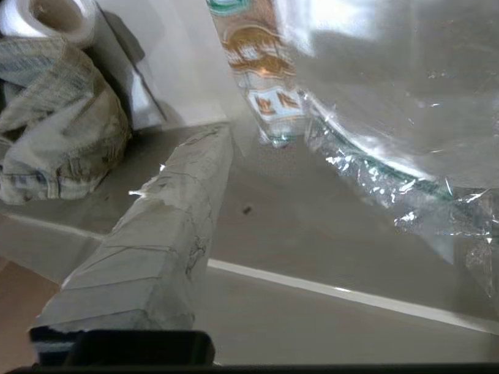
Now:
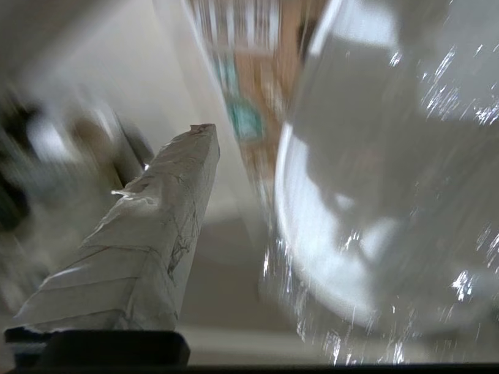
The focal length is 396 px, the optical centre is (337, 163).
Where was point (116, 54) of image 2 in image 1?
out of view
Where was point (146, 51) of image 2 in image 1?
out of view
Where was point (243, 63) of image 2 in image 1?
out of view
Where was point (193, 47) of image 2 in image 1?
out of view
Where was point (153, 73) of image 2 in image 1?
out of view
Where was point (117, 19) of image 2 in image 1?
out of view
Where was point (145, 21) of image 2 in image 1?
out of view
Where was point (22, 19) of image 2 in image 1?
out of view
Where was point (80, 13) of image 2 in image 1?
out of view
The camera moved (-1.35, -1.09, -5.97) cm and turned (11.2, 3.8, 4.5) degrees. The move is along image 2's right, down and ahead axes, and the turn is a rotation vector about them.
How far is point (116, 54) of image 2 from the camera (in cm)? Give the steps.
Same point in image 1: out of view, so can't triangulate
Depth by eye ≈ 32.6 cm
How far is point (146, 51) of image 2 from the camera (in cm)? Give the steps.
Same point in image 1: out of view, so can't triangulate
Depth by eye ≈ 31.4 cm
